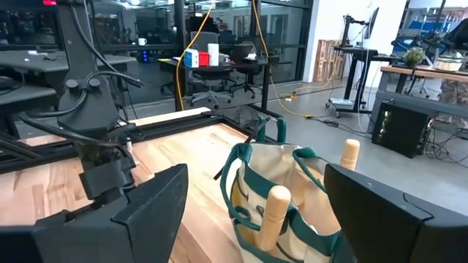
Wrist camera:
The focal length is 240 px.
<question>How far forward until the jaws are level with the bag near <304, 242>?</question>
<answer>0.051 m.</answer>
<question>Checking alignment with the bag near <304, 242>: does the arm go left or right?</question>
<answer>Right.</answer>
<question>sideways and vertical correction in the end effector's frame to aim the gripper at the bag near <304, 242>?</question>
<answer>0.043 m right, then 0.095 m down.</answer>
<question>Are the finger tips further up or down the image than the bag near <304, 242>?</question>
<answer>Up.</answer>
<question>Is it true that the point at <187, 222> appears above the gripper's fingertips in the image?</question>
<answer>No.</answer>
